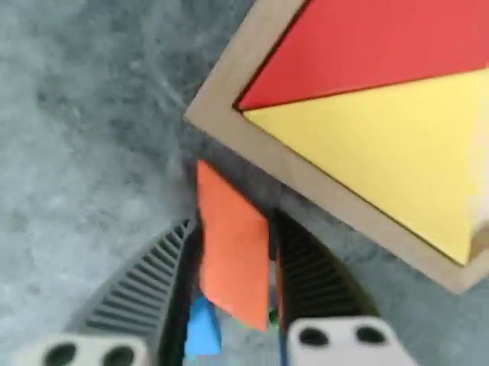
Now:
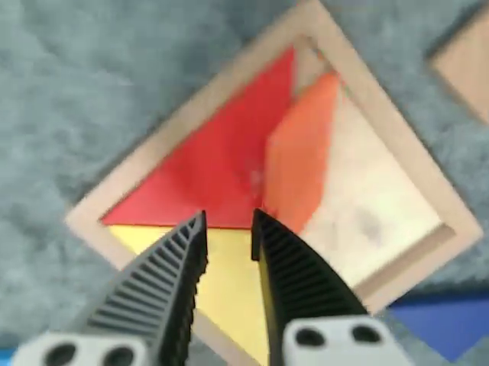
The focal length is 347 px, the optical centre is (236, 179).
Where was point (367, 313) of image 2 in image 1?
on the gripper
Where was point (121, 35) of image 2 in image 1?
out of view
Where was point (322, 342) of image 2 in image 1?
on the gripper
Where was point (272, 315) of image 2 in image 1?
on the gripper
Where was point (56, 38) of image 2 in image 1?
out of view
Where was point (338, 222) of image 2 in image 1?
out of view
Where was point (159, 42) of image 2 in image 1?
out of view
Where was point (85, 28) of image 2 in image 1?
out of view
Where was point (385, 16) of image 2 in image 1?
out of view
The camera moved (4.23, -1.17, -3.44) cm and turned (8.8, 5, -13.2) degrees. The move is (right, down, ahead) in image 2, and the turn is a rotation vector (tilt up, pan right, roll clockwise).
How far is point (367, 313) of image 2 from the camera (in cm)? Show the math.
Match in image 1: it moves with the camera, so can't triangulate
Depth by eye ~ 8.1 cm
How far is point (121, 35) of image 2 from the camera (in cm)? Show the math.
Match in image 1: out of view, so can't triangulate
Depth by eye ~ 11.3 cm
